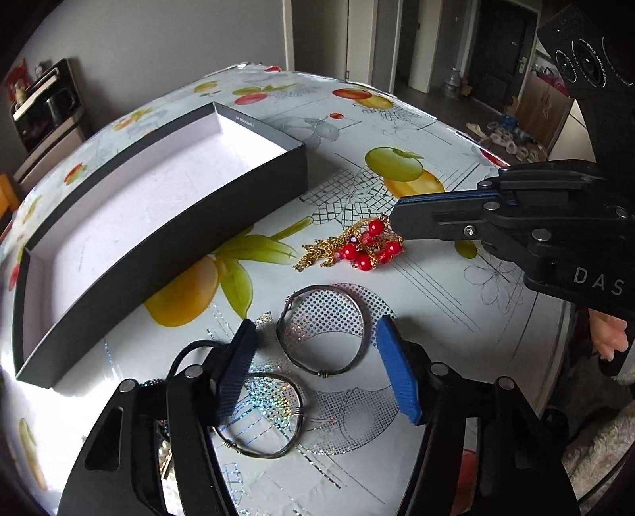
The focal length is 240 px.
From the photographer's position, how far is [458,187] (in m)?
0.188

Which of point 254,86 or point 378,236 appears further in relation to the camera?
point 254,86

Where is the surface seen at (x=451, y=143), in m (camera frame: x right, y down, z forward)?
(0.158, -0.140, 0.233)

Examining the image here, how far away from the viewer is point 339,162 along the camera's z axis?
202 mm

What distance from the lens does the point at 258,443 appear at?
9.2 cm

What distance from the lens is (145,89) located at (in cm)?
80.4

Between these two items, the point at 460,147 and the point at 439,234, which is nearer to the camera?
the point at 439,234

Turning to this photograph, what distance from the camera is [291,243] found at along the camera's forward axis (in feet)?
0.510

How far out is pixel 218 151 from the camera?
0.712 feet

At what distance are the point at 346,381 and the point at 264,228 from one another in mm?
110

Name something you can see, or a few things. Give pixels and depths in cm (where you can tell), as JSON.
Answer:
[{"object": "black hair tie", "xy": [190, 351]}, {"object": "empty black box", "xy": [179, 238], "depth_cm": 12.5}, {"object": "wire bangle", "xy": [321, 331]}]

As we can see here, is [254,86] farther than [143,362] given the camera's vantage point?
Yes

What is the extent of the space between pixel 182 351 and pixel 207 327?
0.021 metres

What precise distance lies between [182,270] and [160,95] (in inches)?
55.93

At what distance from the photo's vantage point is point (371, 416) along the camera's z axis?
3.92 inches

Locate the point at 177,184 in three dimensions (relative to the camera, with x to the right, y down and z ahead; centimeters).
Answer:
(-13.0, -7.2, 19.1)

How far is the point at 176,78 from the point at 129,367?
4.867 ft

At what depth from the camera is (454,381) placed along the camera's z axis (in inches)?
2.56
